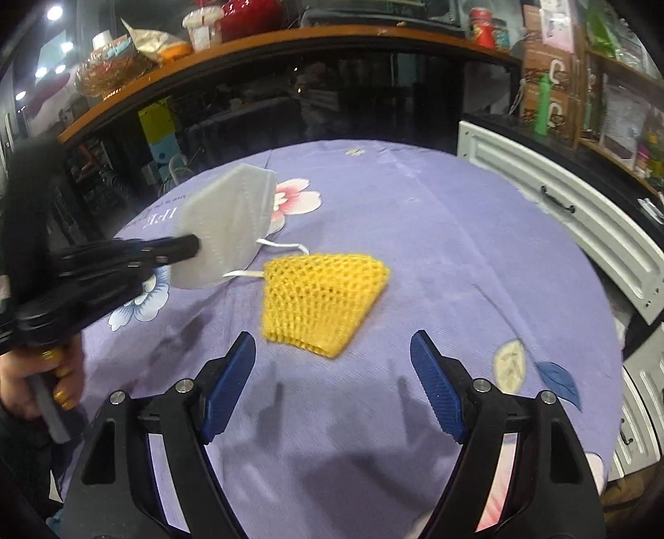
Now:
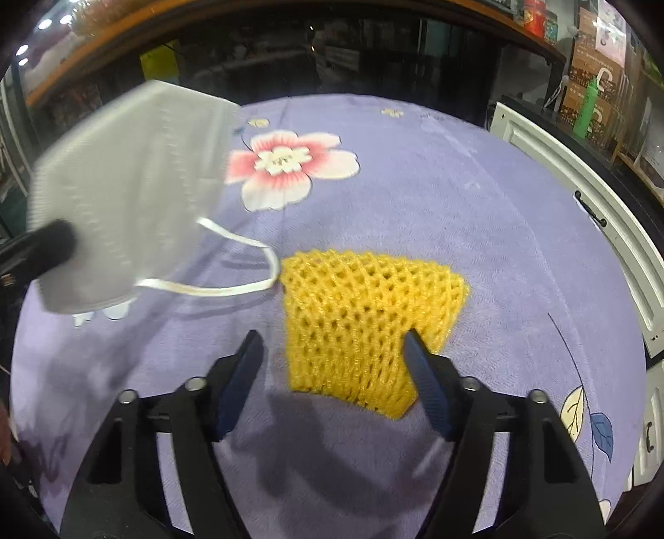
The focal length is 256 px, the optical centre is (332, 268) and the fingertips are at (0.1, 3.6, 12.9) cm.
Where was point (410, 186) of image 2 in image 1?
[359, 209]
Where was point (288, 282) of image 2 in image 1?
[266, 275]
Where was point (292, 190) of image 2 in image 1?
[272, 224]
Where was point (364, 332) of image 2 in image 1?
[312, 301]
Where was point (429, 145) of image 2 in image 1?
[380, 175]
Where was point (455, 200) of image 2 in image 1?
[395, 214]
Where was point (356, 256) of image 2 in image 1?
[309, 256]
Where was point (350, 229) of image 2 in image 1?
[310, 245]
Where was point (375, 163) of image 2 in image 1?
[334, 196]
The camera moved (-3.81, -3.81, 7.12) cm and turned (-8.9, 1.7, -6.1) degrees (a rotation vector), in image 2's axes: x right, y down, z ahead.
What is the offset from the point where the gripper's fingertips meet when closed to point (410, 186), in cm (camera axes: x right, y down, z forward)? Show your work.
In image 1: (359, 209)
Lens distortion: too large to triangulate
Depth ~ 21.6 cm
Right of the camera ~ 7.1 cm
Down from the camera ~ -7.4 cm
Offset = (right, down, depth) - fingertips = (7.1, -7.4, 21.6) - (0.1, 3.6, 12.9) = (7.0, -11.0, 8.7) cm
Between the fingers? no
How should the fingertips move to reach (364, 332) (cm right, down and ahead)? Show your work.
In image 1: (312, 301)
Lens distortion: small
Without the rotation = (312, 301) rotated by (8.9, -1.7, 6.1) degrees = (303, 258)
Parallax in y = 258 - 332 = -74 px
Pixels from centre = 258 - 268 = -10 px
Depth = (focal length * move down - pixels from centre * move ahead) / parallax = (256 * (-3.81) - (-10) * 7.12) / (-74) = (-975.36 - (-71.2)) / (-74) = -904.16 / (-74) = 12.2 cm
Right of the camera ~ 1.6 cm
Down from the camera ~ 3.2 cm
Offset = (right, down, depth) - fingertips = (1.6, 3.2, 12.2) - (0.1, 3.6, 12.9) = (1.5, -0.4, -0.7) cm
Between the fingers? yes
